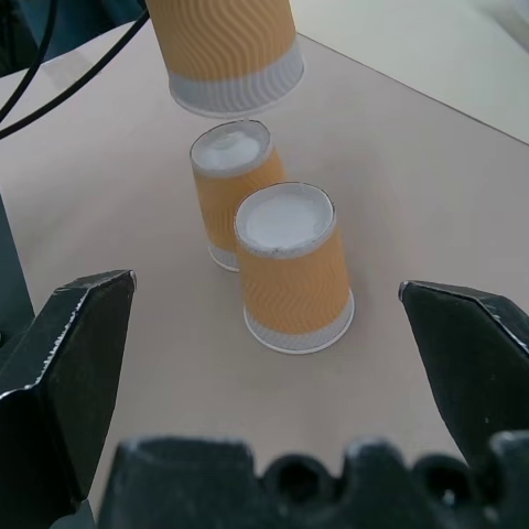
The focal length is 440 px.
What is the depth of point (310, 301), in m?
0.232
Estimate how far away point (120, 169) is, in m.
0.423
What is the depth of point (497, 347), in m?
0.069
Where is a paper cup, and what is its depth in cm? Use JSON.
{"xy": [300, 303], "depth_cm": 23.3}
